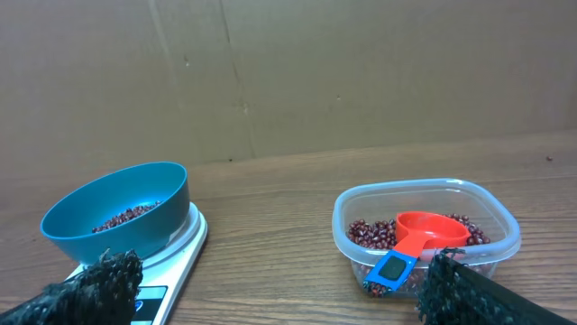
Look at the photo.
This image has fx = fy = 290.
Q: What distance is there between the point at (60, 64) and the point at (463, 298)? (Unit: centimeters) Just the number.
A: 80.5
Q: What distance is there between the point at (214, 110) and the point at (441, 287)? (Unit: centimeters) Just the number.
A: 59.1
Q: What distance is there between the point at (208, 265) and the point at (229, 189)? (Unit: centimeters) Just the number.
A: 19.4
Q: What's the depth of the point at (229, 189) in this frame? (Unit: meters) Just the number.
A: 0.547
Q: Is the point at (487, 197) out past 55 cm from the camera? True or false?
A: False
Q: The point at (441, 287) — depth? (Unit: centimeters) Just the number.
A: 8.7
